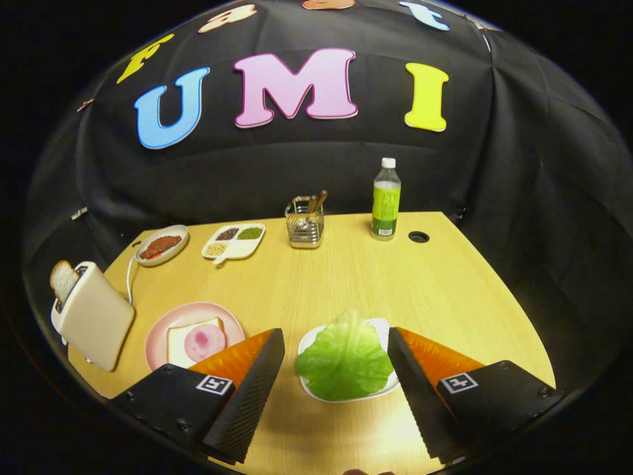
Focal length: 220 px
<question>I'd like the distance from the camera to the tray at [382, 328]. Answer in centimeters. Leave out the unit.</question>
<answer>27.9</answer>
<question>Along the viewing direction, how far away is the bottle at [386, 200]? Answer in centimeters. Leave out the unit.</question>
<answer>44.0</answer>
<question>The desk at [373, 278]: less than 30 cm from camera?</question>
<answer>Nope.</answer>
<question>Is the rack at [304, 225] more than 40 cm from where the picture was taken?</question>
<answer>Yep.</answer>
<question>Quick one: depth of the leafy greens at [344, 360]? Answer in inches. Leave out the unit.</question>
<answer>8.7</answer>
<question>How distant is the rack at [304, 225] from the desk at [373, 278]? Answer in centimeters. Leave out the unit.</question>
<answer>19.9</answer>
